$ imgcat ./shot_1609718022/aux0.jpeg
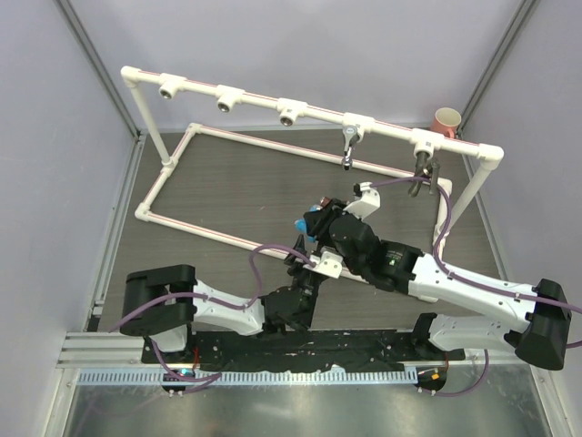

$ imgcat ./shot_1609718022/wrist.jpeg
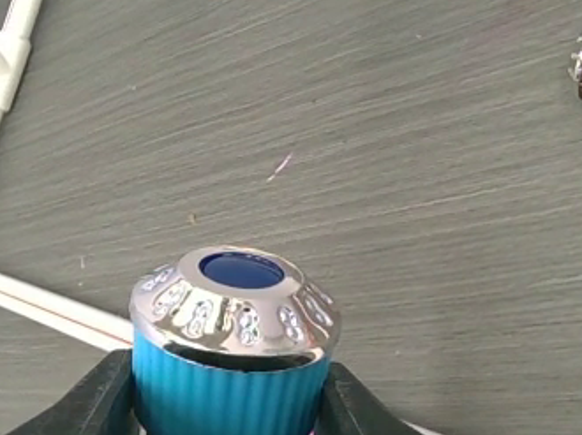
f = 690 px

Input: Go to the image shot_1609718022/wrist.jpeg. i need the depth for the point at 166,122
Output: 20.5 inches
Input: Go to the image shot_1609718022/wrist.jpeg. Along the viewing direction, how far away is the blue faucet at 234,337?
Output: 4.5 inches
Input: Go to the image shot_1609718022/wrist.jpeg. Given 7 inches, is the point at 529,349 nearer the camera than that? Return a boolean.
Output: false
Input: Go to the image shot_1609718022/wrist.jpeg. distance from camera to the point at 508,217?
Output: 14.0 inches
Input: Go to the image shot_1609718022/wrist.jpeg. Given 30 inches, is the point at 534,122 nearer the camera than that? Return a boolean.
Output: true
